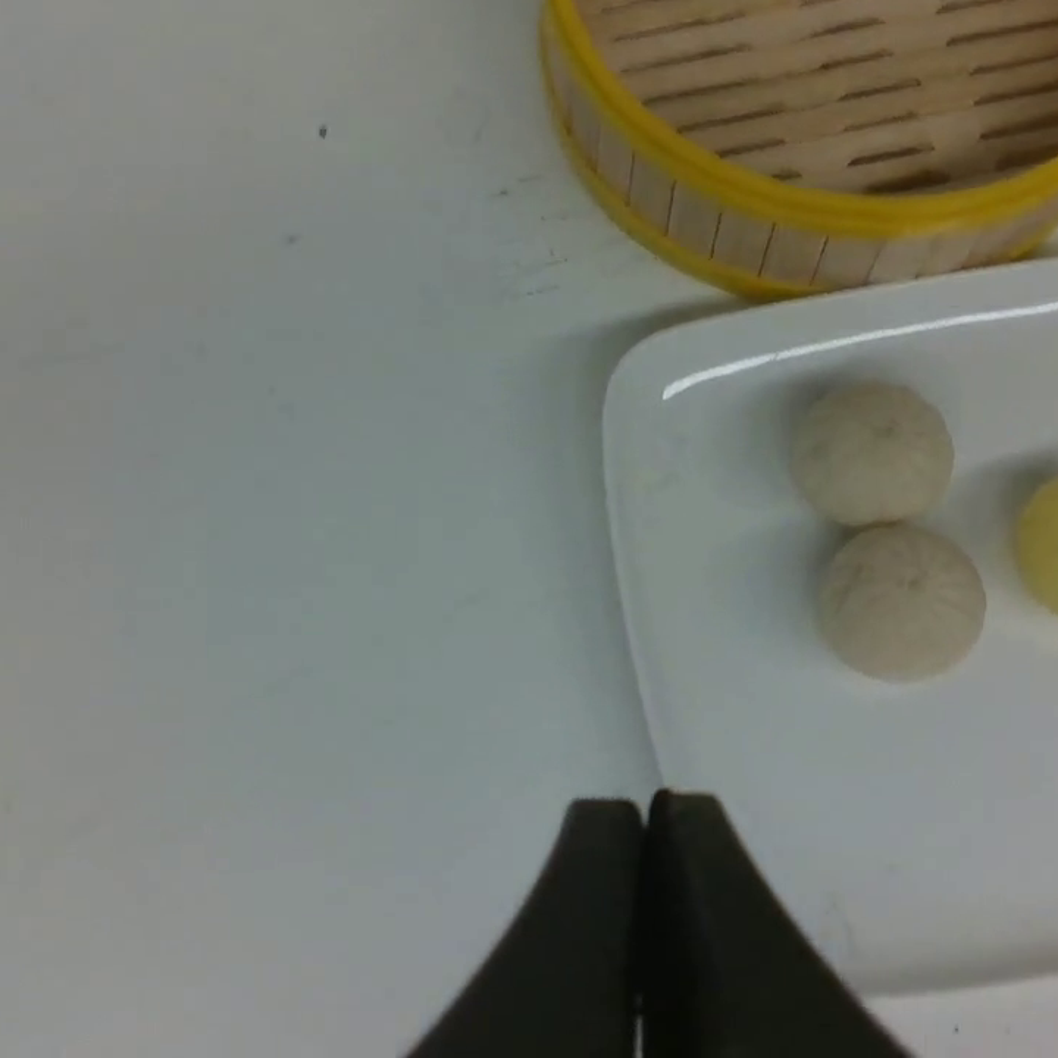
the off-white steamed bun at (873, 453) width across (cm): 5
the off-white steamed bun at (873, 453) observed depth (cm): 42
